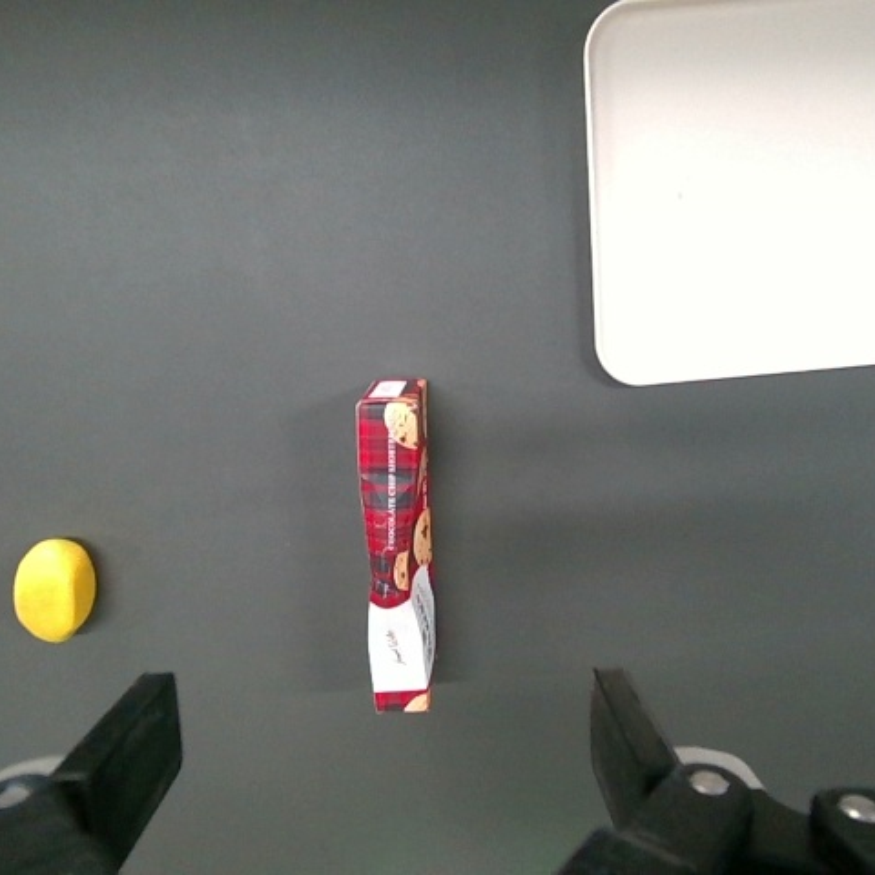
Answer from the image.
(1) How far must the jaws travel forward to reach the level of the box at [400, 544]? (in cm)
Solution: The box at [400, 544] is 31.0 centimeters ahead.
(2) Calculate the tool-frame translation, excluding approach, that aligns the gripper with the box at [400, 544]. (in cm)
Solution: The gripper should go 0.7 centimeters to the left and 6.6 centimeters down.
